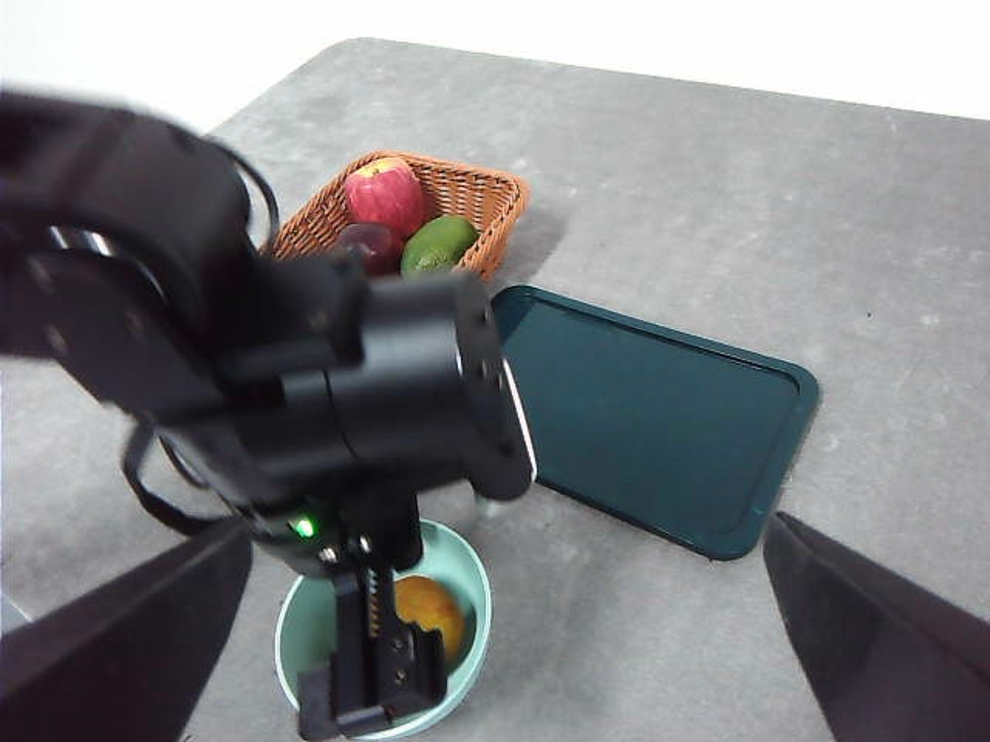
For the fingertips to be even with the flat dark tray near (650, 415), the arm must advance 0.349m.
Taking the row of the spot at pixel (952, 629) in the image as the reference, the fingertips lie above it.
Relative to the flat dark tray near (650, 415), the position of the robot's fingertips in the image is lower.
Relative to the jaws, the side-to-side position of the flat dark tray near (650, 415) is 0.102m right.
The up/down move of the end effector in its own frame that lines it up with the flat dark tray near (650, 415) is 0.140m down.
